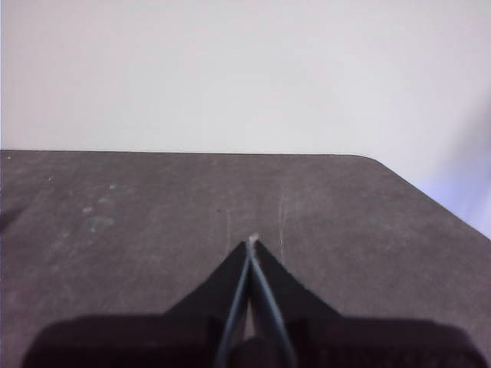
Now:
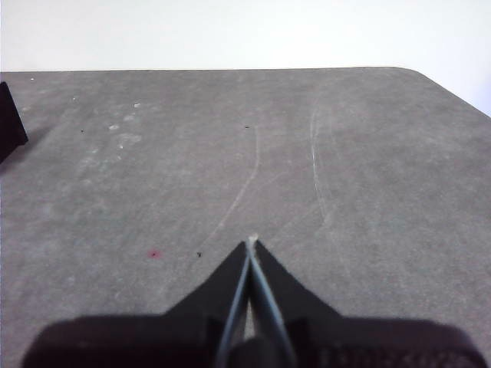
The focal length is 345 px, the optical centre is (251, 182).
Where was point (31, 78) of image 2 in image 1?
[8, 157]
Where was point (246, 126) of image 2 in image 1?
[218, 210]
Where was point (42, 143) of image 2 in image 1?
[12, 226]
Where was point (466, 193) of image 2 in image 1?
[422, 281]
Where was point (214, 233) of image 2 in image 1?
hidden
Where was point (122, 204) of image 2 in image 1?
[89, 292]
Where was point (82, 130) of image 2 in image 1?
[55, 212]
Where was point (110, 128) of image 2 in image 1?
[83, 210]
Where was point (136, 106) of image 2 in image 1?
[111, 187]
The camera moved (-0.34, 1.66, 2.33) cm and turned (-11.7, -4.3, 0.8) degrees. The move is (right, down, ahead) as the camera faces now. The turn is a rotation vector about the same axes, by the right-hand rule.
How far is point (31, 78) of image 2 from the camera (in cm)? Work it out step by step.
Match in image 1: (8, 157)
Lens distortion: small
With the camera's turn undone = (8, 157) rotated by (11.7, 4.3, -0.8) degrees = (37, 90)
Shift in y = 90 − 78 = 12 px
Pixels from centre = 90 − 182 = -92 px
Depth = (focal length × move down − pixels from centre × move ahead) ÷ shift = (345 × 1.66 − (-92) × 2.33) ÷ 12 = (572.7 − (-214.36)) ÷ 12 = 787.06 ÷ 12 = 65.6 cm
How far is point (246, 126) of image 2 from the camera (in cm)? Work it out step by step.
Match in image 1: (218, 210)
Lens distortion: small
With the camera's turn undone = (218, 210) rotated by (11.7, 4.3, -0.8) degrees = (244, 140)
Shift in y = 140 − 126 = 14 px
Pixels from centre = 140 − 182 = -42 px
Depth = (focal length × move down − pixels from centre × move ahead) ÷ shift = (345 × 1.66 − (-42) × 2.33) ÷ 14 = (572.7 − (-97.86)) ÷ 14 = 670.56 ÷ 14 = 47.9 cm
